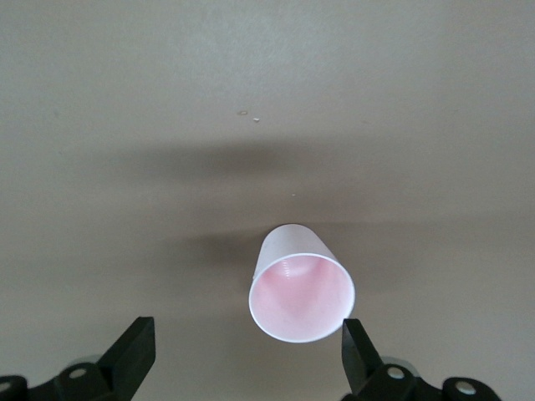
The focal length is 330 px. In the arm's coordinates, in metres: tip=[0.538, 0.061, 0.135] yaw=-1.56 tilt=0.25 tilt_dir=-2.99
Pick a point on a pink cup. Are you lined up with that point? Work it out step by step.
Pink cup: pixel (298, 266)
Spot straight below the gripper: (252, 219)
Offset right in the image ≈ 0.041 m
Offset up in the image ≈ -0.048 m
Image right, in the arm's axes = (cos(yaw), sin(yaw)) = (cos(-1.56), sin(-1.56)) = (0.011, -1.000)
Image up, in the arm's axes = (-sin(yaw), cos(yaw)) = (1.000, 0.011)
Move = offset right × image right + offset up × image up = 0.041 × (0.011, -1.000) + (-0.048) × (1.000, 0.011) = (-0.048, -0.042) m
New position = tip + move = (0.538, 0.061) + (-0.048, -0.042) = (0.490, 0.019) m
Length of the move = √((-0.048)² + (-0.042)²) = 0.064 m
Lined up (within 0.02 m)? 0.064 ≥ 0.02, so no
